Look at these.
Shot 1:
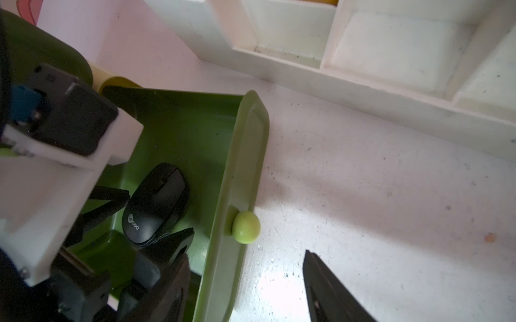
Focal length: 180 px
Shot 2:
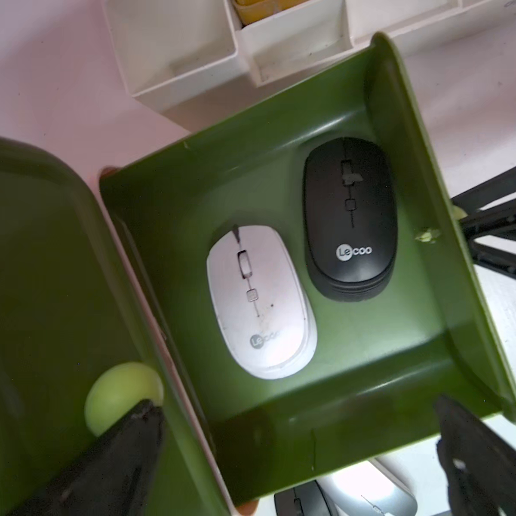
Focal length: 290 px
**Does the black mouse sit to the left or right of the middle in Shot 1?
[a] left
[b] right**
a

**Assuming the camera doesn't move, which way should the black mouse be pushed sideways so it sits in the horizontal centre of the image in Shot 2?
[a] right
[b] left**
b

